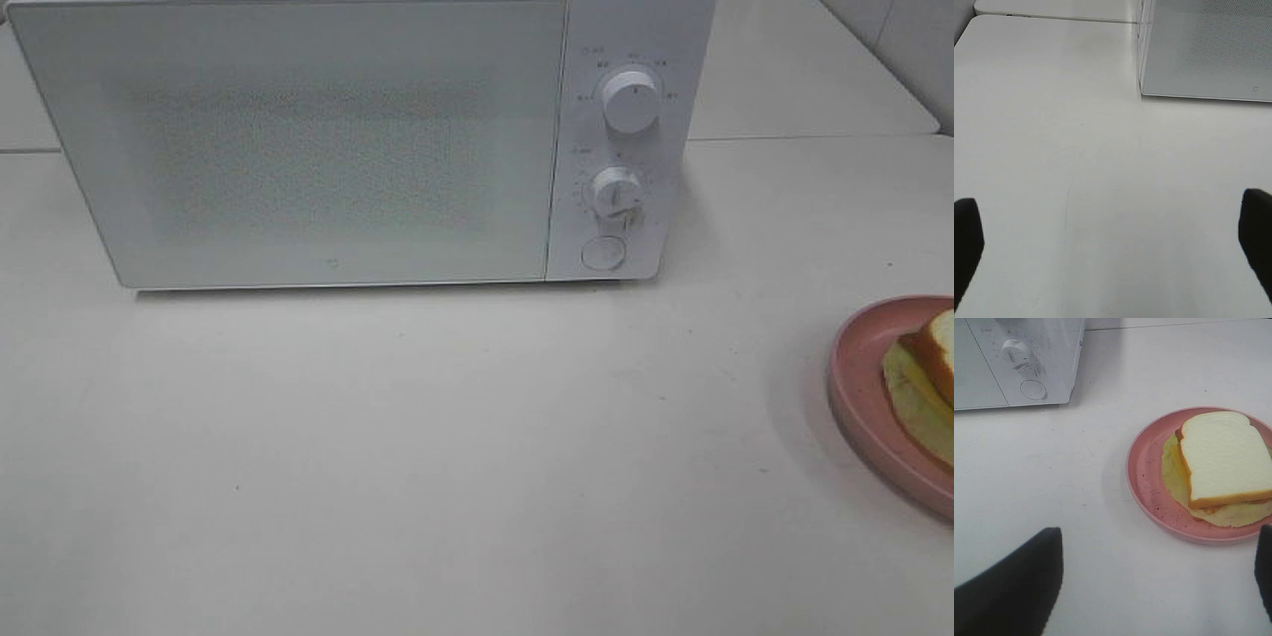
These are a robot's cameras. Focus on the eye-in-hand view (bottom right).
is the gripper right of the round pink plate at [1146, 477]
yes
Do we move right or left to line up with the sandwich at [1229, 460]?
right
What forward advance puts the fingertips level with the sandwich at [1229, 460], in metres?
approximately 0.261 metres
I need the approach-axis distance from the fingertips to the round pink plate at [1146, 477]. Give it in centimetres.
approximately 29.7 centimetres
